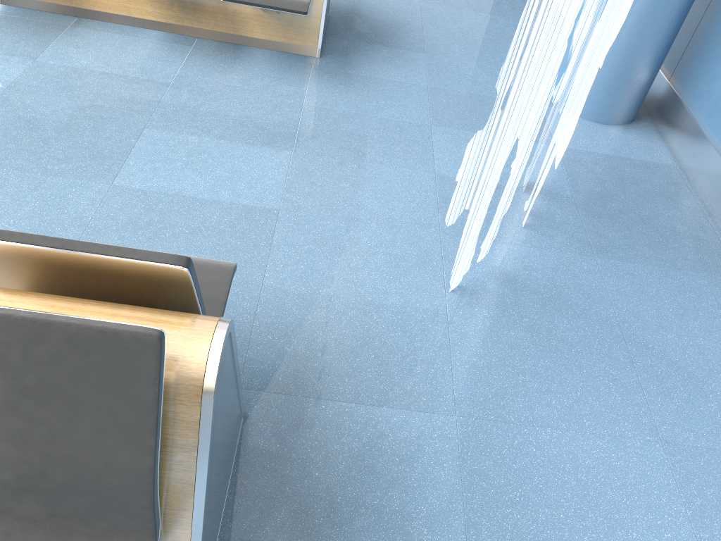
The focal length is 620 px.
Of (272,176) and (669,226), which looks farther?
(669,226)

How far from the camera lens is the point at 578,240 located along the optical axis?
2.98m

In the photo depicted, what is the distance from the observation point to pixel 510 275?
2.72m

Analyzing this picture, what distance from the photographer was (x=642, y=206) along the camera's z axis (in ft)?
10.8

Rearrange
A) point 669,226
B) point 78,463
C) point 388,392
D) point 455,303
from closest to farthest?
point 78,463, point 388,392, point 455,303, point 669,226

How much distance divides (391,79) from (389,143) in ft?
2.49

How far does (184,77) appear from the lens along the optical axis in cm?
353

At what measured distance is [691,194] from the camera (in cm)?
347

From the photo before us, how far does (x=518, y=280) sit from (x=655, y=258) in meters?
0.78

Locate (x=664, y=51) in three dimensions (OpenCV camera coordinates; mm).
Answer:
(1792, -1289, 3682)

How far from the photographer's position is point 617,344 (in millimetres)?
2503

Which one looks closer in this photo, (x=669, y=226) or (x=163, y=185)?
(x=163, y=185)

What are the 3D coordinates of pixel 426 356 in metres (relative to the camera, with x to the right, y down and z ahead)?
(0.24, 0.32, 2.30)

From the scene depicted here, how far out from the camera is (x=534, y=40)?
183 centimetres

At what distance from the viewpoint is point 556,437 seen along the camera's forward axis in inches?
83.8

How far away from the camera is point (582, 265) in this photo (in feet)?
9.34

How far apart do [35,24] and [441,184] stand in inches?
103

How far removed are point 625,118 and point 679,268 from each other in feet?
4.56

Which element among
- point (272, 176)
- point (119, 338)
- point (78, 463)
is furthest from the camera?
point (272, 176)

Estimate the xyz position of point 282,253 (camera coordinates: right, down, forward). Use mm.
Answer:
(-322, -68, 2584)

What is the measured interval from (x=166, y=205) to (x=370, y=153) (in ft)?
3.60

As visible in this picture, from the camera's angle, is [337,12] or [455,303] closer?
[455,303]

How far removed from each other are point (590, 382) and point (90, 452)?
181 cm
